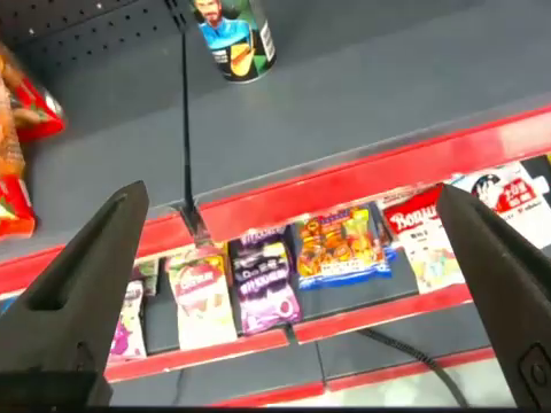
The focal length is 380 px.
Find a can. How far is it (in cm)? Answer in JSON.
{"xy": [233, 22], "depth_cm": 35.1}
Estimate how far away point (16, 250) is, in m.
0.36
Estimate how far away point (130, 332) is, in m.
0.71
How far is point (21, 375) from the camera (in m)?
0.06
